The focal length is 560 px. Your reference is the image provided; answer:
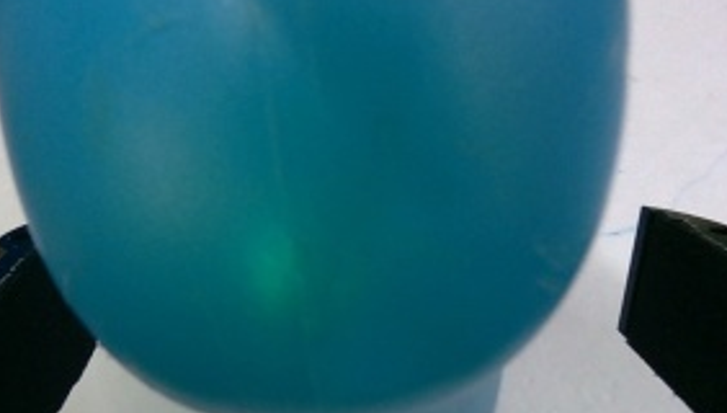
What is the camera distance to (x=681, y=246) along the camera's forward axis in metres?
0.091

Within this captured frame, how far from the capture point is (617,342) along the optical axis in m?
0.182

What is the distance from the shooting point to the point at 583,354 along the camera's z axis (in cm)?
18.0

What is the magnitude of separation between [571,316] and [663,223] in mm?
100

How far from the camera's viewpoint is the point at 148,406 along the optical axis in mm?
179

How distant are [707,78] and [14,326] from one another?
254mm

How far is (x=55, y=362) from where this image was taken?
0.081 m

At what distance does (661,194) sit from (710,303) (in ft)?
0.444

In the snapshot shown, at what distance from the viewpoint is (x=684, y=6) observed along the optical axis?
25.9 cm

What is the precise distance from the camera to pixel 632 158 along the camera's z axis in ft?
0.713

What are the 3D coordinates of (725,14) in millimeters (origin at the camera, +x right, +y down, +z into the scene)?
(153, -82, 255)

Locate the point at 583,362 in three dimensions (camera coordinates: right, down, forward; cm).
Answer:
(6.6, 4.7, 17.9)

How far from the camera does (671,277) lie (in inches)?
3.67

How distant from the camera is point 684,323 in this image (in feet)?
0.298

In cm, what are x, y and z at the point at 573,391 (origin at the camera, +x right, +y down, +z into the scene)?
(6.1, 5.5, 17.5)

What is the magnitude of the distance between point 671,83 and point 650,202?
0.059m
